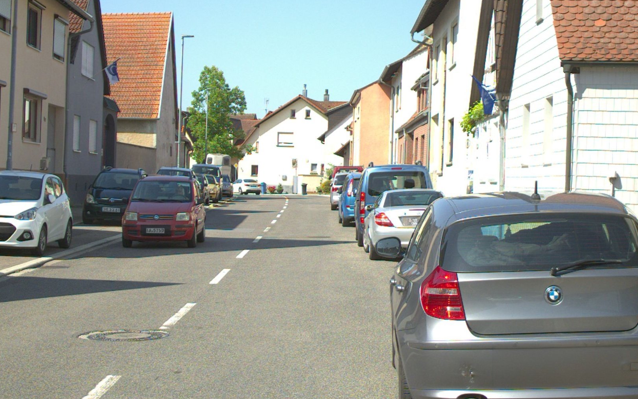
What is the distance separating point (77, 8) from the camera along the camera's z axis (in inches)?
1857

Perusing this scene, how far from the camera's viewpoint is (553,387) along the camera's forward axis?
735cm

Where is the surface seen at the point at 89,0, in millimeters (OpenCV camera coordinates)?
(-8651, -7451, 51040)

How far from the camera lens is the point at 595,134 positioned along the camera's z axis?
68.0 feet

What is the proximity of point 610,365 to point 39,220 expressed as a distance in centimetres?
1804

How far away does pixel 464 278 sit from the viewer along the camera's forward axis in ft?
24.7

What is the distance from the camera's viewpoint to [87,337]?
42.0 feet

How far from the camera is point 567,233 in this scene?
784 centimetres

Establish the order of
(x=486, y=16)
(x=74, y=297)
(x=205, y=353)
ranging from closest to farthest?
(x=205, y=353)
(x=74, y=297)
(x=486, y=16)

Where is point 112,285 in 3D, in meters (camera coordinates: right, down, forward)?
(-2.88, 1.19, 18.84)

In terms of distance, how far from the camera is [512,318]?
24.3 ft

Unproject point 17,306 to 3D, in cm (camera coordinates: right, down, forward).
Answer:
(-357, 125, 1601)

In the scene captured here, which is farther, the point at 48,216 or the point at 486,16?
the point at 486,16

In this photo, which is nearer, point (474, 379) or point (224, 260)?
point (474, 379)

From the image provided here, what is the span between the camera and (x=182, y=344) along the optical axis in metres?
12.2

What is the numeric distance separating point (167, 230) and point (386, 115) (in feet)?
168

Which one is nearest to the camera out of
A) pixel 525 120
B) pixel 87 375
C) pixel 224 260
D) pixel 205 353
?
pixel 87 375

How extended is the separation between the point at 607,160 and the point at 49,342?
36.0ft

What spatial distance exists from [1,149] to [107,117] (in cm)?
1813

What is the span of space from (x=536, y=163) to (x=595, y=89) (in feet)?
18.6

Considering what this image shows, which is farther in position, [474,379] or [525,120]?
[525,120]

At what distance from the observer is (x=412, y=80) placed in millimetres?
70475

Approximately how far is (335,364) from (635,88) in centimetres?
1096
